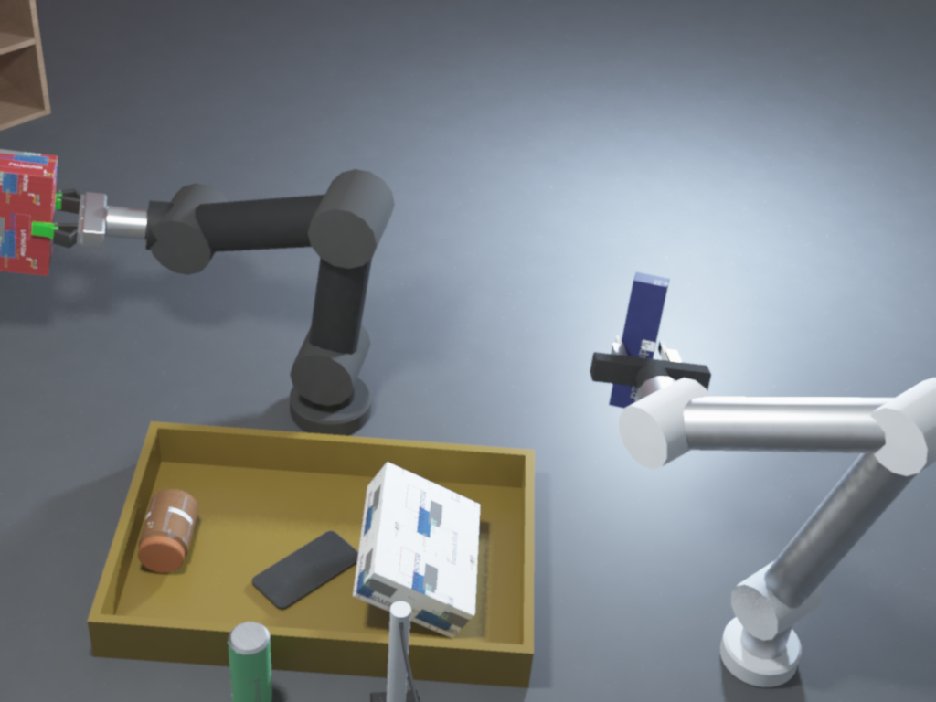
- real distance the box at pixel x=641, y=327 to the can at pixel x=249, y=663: 2.2ft
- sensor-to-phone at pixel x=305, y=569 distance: 6.8ft
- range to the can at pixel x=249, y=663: 6.0ft
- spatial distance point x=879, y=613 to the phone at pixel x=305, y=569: 2.8ft
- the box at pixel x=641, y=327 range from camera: 6.4ft
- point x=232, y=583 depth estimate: 6.8ft
